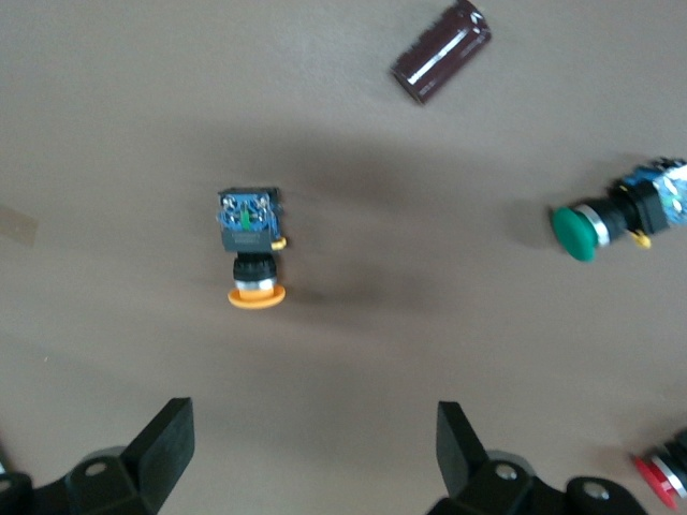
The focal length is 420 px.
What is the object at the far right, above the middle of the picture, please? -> A push-button switch
depth from camera for the surface at (205, 82)
[metres] -> 0.26 metres
depth from camera for the red-capped switch located at (660, 476)
[metres] -> 0.32 metres
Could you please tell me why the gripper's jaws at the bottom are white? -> They aren't white; they're black.
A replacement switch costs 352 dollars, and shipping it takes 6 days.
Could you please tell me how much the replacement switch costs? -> 352 dollars
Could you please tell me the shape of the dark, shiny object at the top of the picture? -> Roughly cylindrical
